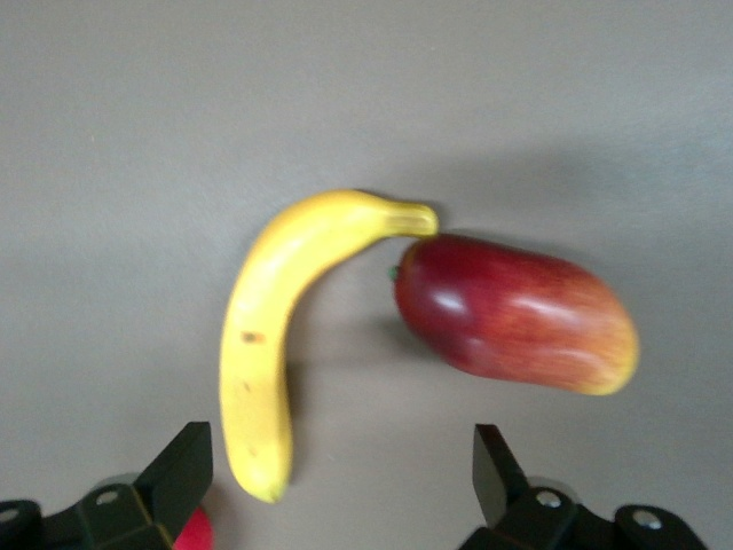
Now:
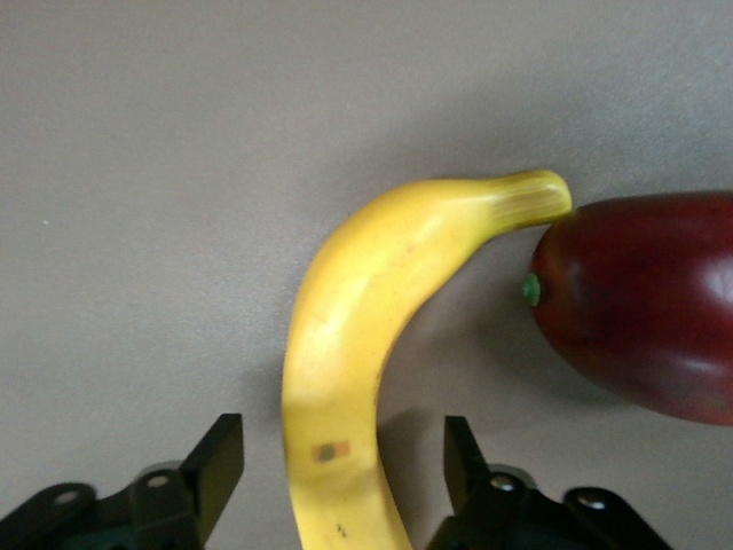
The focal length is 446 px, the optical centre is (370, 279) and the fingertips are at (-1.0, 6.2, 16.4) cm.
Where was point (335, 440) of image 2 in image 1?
[257, 332]
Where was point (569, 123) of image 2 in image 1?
[456, 179]
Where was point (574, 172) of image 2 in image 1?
[451, 210]
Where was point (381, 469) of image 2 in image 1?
[283, 360]
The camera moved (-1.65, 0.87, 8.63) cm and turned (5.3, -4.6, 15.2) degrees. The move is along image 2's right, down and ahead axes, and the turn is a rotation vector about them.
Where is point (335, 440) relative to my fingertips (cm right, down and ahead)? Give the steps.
In image 1: (257, 332)
Lens distortion: small
Without the rotation = (257, 332) rotated by (-5.3, 4.6, -15.2) degrees = (316, 396)
Shift in y = 396 − 440 = -44 px
Pixels from centre = 396 − 279 = 117 px
Depth = (focal length × move down − pixels from centre × move ahead) ÷ shift = (446 × 0.87 − 117 × 8.63) ÷ (-44) = (388.02 − 1009.71) ÷ (-44) = -621.69 ÷ (-44) = 14.1 cm
Right of the camera = (x − centre x) × depth ÷ focal length = (335 − 370) × 14.1 ÷ 446 = -1.1 cm
Down from the camera = (y − centre y) × depth ÷ focal length = (440 − 279) × 14.1 ÷ 446 = 5.1 cm
Offset = (right, down, depth) − fingertips = (-1.1, 5.1, 14.1) − (-1.0, 6.2, 16.4) = (-0.1, -1.1, -2.3) cm
Would closing now pinch that exact spot? maybe
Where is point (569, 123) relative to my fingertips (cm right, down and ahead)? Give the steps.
In image 1: (456, 179)
Lens distortion: small
Without the rotation = (456, 179) rotated by (-5.3, 4.6, -15.2) degrees = (467, 196)
Shift in x = 467 − 569 = -102 px
Pixels from centre = 467 − 370 = 97 px
Depth = (focal length × move right − pixels from centre × move ahead) ÷ shift = (446 × (-1.65) − 97 × 8.63) ÷ (-102) = (-735.9 − 837.11) ÷ (-102) = -1573.01 ÷ (-102) = 15.4 cm
Right of the camera ≈ 7.0 cm
Down from the camera ≈ -5.5 cm
Offset = (right, down, depth) − fingertips = (7.0, -5.5, 15.4) − (-1.0, 6.2, 16.4) = (8.0, -11.7, -1.0) cm
Would closing now pinch that exact spot? no
